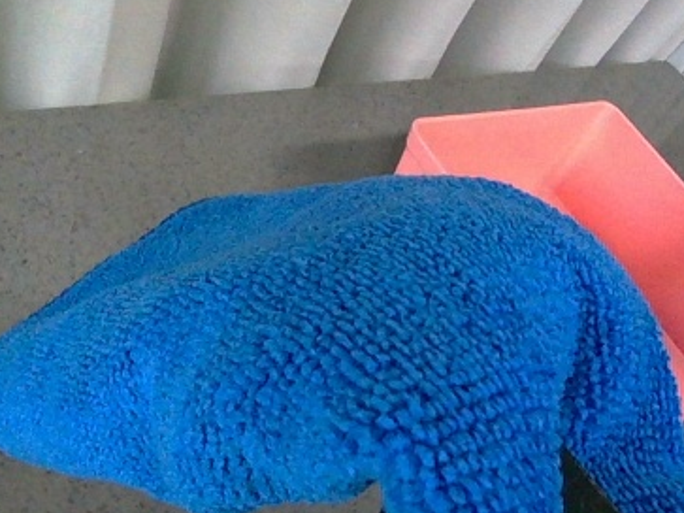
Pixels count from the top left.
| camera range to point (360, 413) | 0.07 m |
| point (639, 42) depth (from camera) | 1.01 m |
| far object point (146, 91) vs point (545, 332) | point (146, 91) |
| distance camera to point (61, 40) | 0.52 m |
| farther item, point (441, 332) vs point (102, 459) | point (102, 459) |
